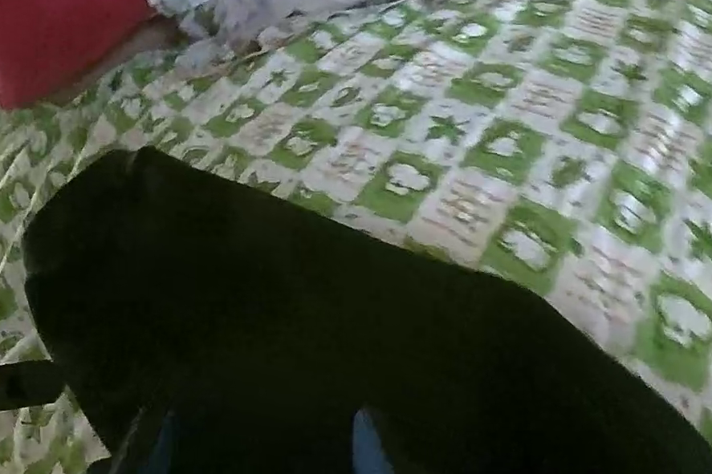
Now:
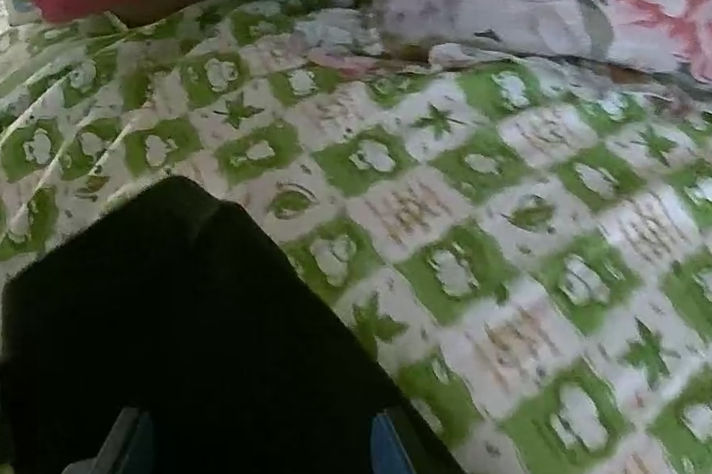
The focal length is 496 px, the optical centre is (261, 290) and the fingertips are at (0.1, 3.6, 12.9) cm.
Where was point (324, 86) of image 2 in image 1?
[202, 89]
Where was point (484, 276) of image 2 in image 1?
[320, 138]
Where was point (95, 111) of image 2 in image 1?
[53, 160]
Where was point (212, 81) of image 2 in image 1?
[128, 113]
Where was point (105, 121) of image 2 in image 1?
[63, 163]
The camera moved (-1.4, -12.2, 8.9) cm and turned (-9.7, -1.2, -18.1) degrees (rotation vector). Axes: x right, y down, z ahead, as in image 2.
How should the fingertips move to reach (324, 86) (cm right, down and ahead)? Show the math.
Same point in image 1: (202, 89)
Lens distortion: too large to triangulate
Depth by eye ≈ 27.4 cm
Right of the camera ≈ 3.7 cm
Down from the camera ≈ -12.1 cm
Offset = (right, down, depth) − fingertips = (3.7, -12.1, 27.4) − (0.1, 3.6, 12.9) = (3.6, -15.7, 14.5) cm
If I closed now, would that point be between the fingertips? no
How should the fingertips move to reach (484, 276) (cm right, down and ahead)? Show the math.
Same point in image 1: (320, 138)
Lens distortion: significant, but it mostly cancels in the depth
Without the rotation = (320, 138) rotated by (9.7, 1.2, 18.1) degrees = (396, 71)
Shift in y = 71 − 276 = -205 px
Pixels from centre = 71 − 290 = -219 px
Depth = (focal length × move down − pixels from centre × move ahead) / shift = (496 × (-12.2) − (-219) × 8.9) / (-205) = (-6051.2 − (-1949.1)) / (-205) = -4102.1 / (-205) = 20.0 cm
Right of the camera ≈ 9.7 cm
Down from the camera ≈ -0.6 cm
Offset = (right, down, depth) − fingertips = (9.7, -0.6, 20.0) − (0.1, 3.6, 12.9) = (9.6, -4.2, 7.1) cm
If I closed now, would that point be between the fingertips? no
